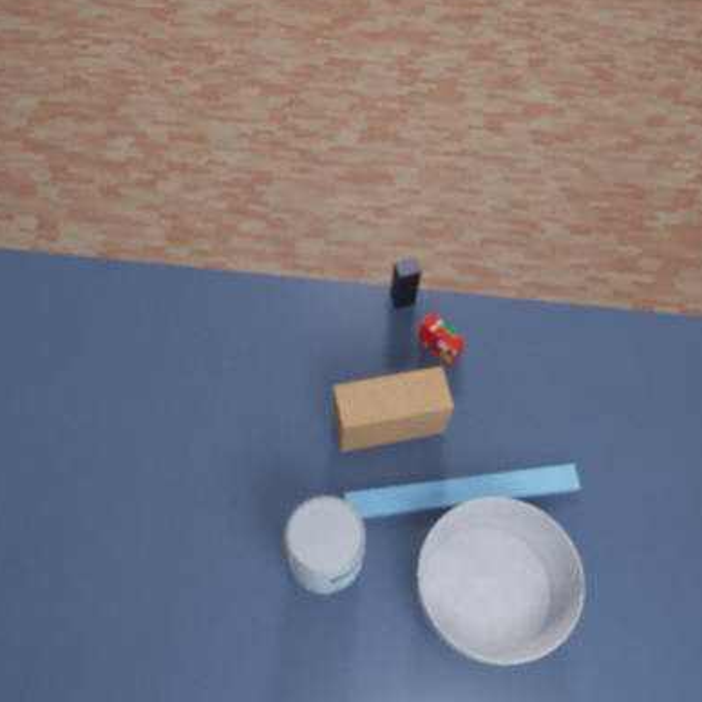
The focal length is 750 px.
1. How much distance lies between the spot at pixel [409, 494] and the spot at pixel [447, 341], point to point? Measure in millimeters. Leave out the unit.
177
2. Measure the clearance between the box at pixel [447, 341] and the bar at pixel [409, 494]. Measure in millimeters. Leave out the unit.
137
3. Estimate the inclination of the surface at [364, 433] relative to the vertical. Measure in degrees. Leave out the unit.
1
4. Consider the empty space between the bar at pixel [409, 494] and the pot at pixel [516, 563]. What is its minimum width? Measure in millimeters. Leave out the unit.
24
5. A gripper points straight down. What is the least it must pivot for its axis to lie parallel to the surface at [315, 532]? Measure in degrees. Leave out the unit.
90
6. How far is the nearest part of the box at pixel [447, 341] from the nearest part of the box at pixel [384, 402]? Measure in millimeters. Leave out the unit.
39
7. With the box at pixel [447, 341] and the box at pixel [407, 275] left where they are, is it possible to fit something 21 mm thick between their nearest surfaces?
Yep
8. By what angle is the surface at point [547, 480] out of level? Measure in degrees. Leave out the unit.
0
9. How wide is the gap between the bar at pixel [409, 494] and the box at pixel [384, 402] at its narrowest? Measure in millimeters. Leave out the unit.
50
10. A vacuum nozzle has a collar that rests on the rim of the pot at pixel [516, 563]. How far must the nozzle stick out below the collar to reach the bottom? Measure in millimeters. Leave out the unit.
72
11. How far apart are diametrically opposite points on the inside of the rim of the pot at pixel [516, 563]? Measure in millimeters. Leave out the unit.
149
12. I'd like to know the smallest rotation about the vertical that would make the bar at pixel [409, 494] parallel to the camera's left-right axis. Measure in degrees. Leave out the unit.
8
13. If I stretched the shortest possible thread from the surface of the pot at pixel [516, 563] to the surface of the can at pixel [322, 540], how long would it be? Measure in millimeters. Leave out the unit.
53
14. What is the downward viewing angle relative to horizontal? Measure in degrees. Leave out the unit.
63
